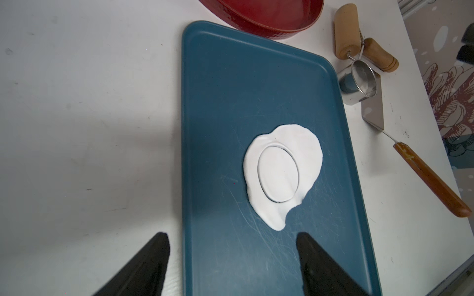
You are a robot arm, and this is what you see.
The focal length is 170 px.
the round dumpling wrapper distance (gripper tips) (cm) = 12.8
